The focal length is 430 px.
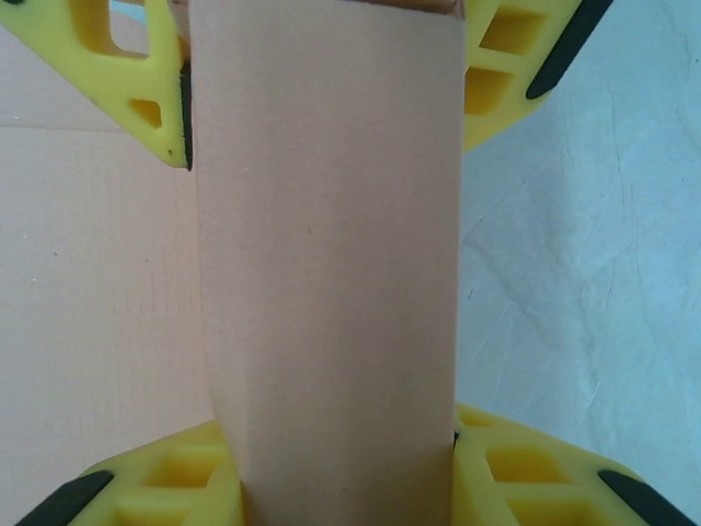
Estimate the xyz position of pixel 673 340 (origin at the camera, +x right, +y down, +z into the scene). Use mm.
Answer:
(181, 42, 235)

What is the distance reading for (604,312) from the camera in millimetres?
221

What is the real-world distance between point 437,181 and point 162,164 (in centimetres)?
12.6

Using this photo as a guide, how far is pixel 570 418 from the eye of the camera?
21.6 cm

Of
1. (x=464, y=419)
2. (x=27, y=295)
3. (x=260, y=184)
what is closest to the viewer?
(x=260, y=184)

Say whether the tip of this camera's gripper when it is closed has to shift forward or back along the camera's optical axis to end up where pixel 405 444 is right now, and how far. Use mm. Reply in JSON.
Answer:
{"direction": "back", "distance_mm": 26}

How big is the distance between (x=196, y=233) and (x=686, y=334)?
0.862 ft

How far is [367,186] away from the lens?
6.3 cm

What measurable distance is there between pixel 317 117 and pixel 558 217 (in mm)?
186

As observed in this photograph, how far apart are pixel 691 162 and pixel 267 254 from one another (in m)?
0.272

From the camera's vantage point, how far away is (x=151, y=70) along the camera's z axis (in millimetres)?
69

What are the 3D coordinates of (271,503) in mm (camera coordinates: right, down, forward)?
(-11, 36, 64)

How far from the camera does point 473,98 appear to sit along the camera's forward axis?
0.091m

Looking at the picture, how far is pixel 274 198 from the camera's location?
0.061 m

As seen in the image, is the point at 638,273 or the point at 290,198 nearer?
the point at 290,198

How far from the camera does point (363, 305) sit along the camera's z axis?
63mm

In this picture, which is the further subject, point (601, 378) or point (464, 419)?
point (601, 378)

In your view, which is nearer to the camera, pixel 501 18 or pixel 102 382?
pixel 501 18

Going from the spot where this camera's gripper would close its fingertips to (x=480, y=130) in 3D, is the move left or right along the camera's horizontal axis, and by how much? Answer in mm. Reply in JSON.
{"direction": "right", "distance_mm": 28}

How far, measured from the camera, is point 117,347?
15.6cm

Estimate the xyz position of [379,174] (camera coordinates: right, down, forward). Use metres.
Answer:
(0.005, -0.013, 0.063)

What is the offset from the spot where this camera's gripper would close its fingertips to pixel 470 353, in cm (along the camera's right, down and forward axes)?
(5.6, 0.6, 10.6)

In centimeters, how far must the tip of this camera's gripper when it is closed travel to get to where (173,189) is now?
11.3

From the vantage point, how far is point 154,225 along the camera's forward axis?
158mm

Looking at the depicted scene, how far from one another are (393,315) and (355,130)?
0.089 feet

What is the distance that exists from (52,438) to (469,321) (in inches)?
6.73

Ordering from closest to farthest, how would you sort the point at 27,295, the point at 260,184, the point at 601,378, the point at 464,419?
the point at 260,184, the point at 464,419, the point at 27,295, the point at 601,378
